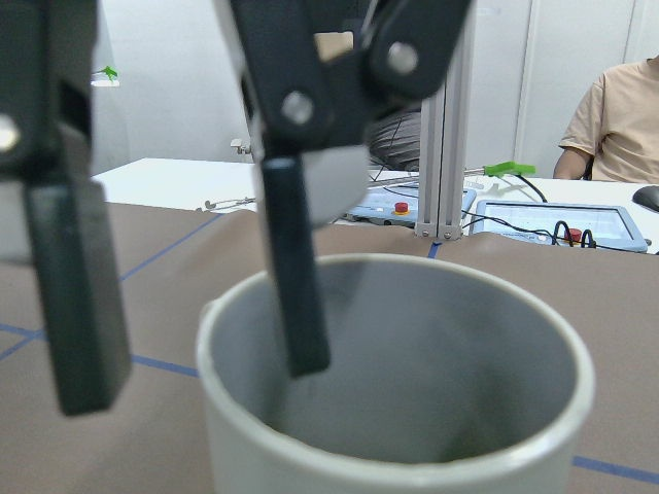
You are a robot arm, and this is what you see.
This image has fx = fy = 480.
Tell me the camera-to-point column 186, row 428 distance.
40.1 cm

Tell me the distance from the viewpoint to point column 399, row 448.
15.4 cm

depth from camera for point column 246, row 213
86.7 cm

